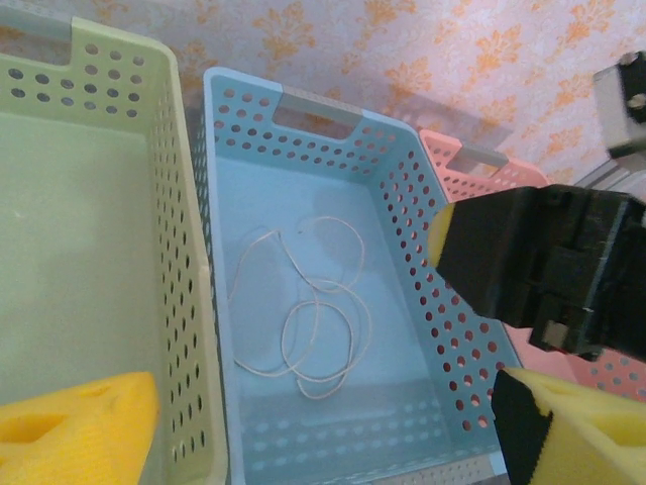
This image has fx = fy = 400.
[request] If something struck the yellow basket at 106,288 on its left as seen in the photo, would the yellow basket at 106,288 move toward the middle or the edge of the frame?
[reply] the middle
[request] Turning the picture 90 degrees anticlockwise into portrait, which half would hold the pink basket at 620,374, the bottom or top?
[reply] top
